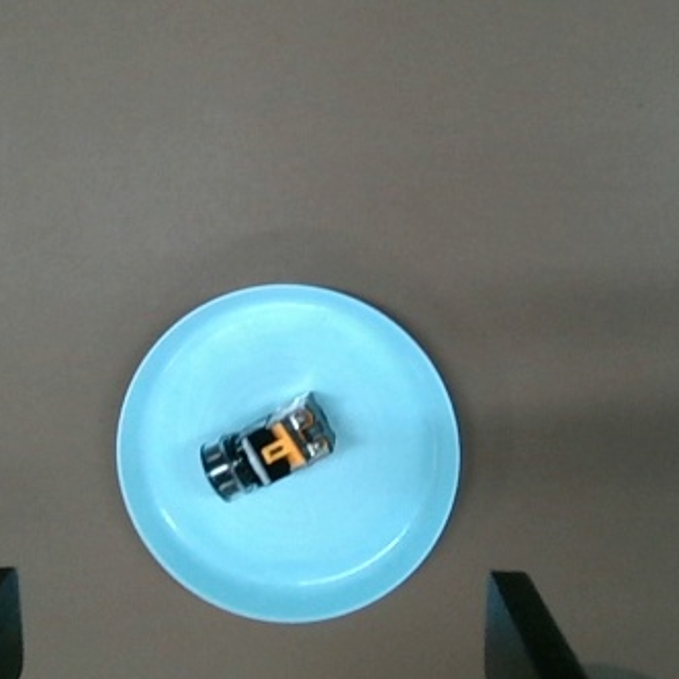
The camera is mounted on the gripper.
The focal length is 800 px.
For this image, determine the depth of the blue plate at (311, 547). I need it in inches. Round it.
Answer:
Along the camera's viewing axis, the blue plate at (311, 547) is 18 in out.
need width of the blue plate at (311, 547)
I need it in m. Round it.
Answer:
Width-wise, the blue plate at (311, 547) comes in at 0.19 m.
